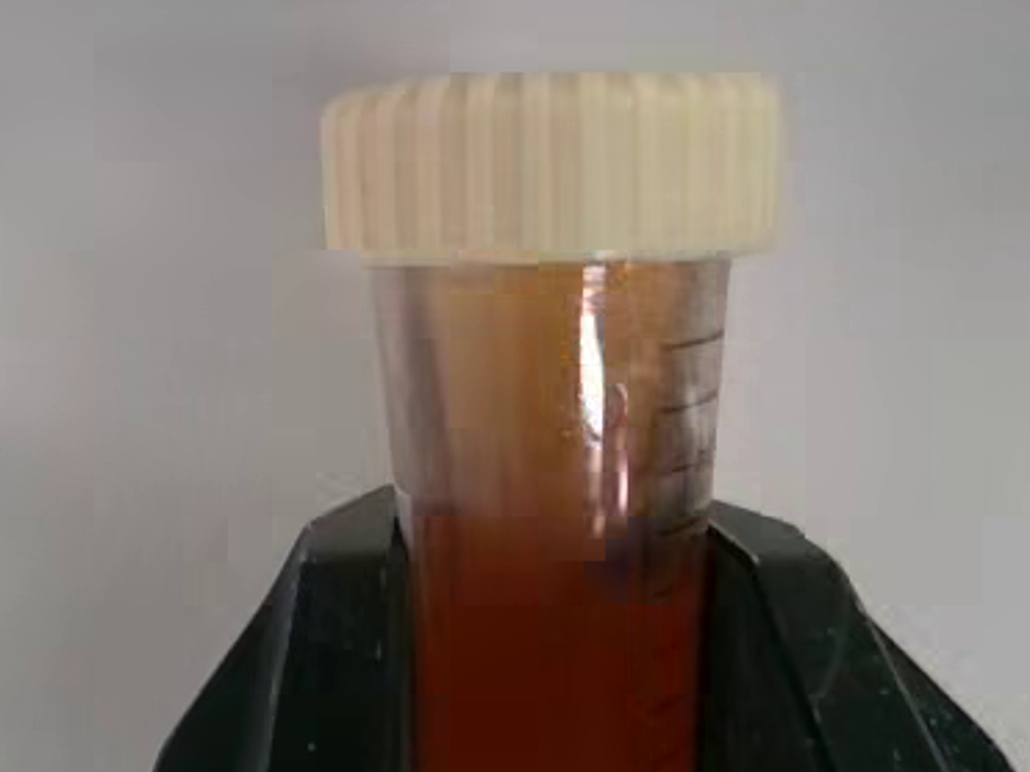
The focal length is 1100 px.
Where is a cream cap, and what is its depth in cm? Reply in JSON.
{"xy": [459, 168], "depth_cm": 7.0}
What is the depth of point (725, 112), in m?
0.072
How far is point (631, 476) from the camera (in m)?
0.077
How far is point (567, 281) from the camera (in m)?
0.072
